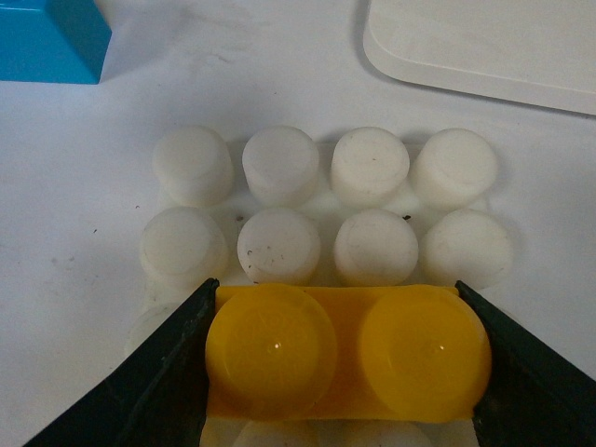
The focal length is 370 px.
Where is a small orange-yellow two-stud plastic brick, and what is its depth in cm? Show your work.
Position in the image: (294, 353)
Edges: (206, 352), (490, 354)
Span in the image = √((490 − 206)² + (354 − 352)²) = 284 px
True span ≈ 5.5 cm
Depth = focal length × true span ÷ span in the image = 370 × 5.5 ÷ 284 = 7.2 cm
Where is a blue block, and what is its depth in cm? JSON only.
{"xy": [54, 41], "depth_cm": 13.0}
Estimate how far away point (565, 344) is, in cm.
12.2
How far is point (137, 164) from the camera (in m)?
0.135
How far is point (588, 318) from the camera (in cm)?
12.4
